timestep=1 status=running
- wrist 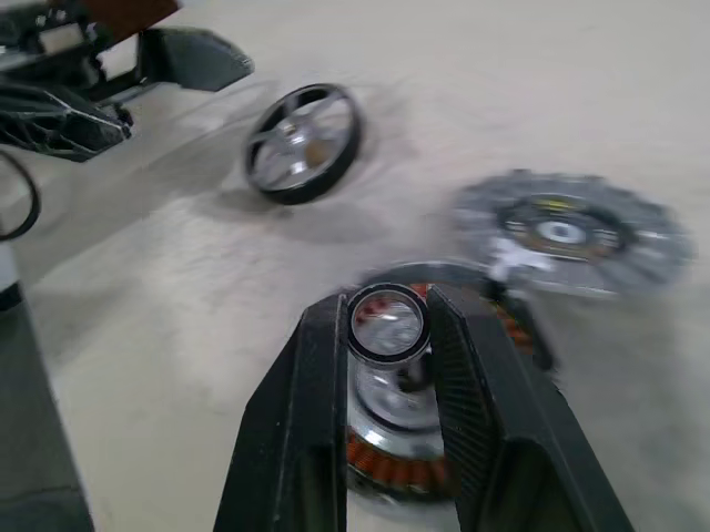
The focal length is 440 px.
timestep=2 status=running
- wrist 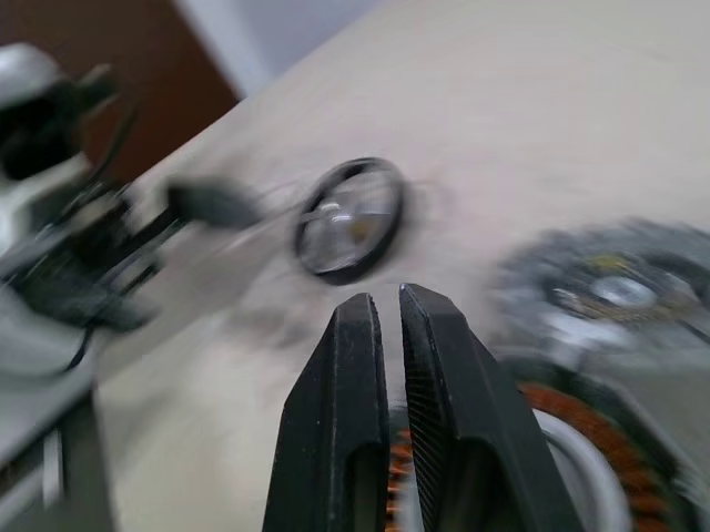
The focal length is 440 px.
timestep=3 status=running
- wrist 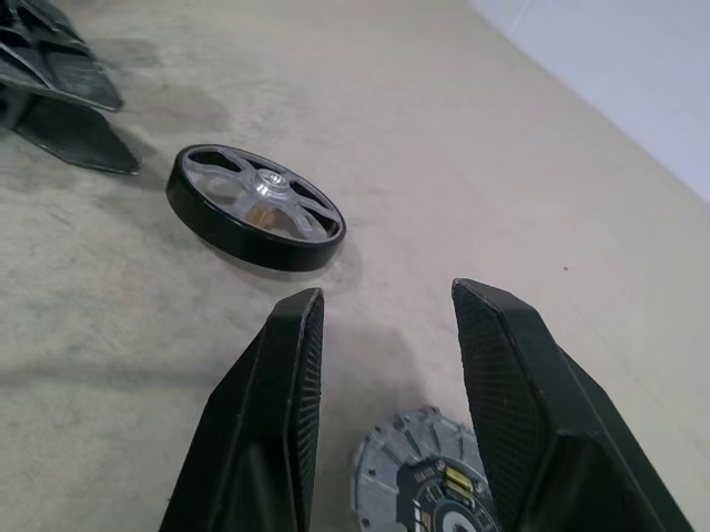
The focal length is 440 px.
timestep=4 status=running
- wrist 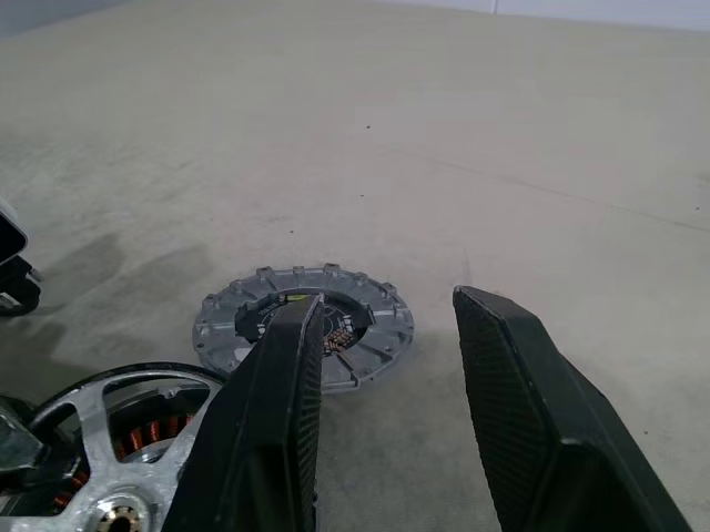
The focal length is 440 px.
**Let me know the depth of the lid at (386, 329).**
approx. 6.9 in

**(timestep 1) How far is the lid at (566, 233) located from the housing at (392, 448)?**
approx. 4.6 in

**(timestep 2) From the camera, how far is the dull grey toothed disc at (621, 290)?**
approx. 6.0 in

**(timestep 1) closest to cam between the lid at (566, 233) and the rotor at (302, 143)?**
the lid

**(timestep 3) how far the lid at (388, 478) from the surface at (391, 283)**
approx. 4.3 in

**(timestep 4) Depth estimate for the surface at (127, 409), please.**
approx. 5.1 in

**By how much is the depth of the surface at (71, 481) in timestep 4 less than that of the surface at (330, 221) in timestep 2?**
6.6 in

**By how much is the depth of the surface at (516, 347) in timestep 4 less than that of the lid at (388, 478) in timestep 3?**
2.7 in

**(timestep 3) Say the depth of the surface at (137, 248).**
approx. 7.3 in

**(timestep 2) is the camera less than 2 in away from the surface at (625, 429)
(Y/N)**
N

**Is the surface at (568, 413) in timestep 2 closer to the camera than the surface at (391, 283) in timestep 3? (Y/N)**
Y

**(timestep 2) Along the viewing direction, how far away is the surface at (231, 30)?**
approx. 35.5 in

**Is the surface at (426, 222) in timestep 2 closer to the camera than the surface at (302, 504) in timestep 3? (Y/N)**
N

